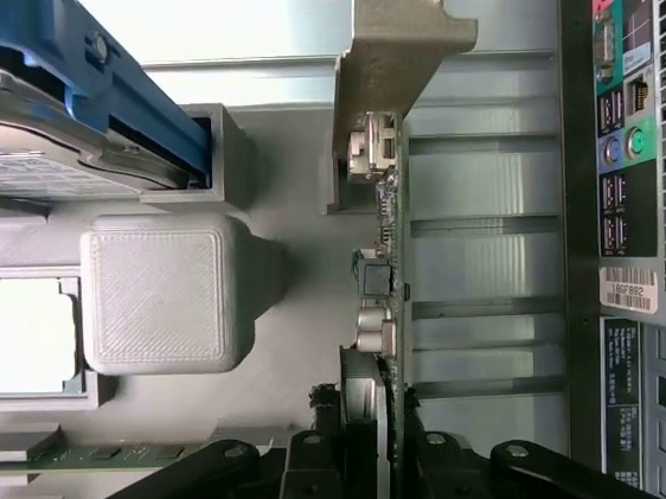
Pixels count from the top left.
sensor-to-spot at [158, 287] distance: 80 millimetres
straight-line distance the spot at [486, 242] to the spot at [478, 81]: 78 millimetres
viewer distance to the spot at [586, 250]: 209 millimetres
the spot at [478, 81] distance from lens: 226 millimetres
